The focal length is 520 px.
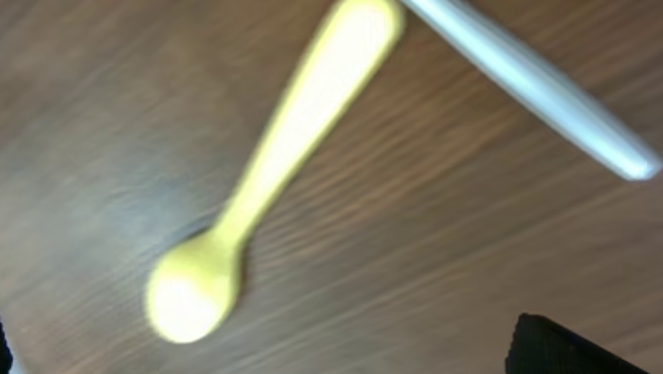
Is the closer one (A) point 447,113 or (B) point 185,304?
(A) point 447,113

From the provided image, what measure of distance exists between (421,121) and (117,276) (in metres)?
0.143

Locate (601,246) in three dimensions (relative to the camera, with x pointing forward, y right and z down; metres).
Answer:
(0.178, 0.083, 0.018)

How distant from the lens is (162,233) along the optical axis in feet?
0.688

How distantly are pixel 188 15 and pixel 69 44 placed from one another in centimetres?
5.7

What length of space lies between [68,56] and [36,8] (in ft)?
0.084

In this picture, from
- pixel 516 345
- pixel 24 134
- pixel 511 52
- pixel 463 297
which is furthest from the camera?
pixel 24 134

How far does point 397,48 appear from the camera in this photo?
0.176 m

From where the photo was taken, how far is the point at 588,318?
0.183m

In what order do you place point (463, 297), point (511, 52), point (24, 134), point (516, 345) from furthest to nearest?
point (24, 134) > point (463, 297) > point (511, 52) > point (516, 345)

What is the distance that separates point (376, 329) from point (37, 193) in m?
0.157

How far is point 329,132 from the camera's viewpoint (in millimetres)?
187

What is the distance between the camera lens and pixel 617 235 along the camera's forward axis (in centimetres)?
17.6

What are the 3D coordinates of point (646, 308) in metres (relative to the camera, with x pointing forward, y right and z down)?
(0.179, 0.096, 0.037)

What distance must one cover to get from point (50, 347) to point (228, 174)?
0.423 feet

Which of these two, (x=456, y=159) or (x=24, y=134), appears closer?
(x=456, y=159)

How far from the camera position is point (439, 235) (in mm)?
187

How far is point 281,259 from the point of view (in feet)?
0.660

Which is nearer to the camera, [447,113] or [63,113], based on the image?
[447,113]

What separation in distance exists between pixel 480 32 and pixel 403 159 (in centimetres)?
4.8

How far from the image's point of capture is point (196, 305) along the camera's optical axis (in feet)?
0.655

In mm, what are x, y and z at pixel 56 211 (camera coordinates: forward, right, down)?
(219, -122, 11)

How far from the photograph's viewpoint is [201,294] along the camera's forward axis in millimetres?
198
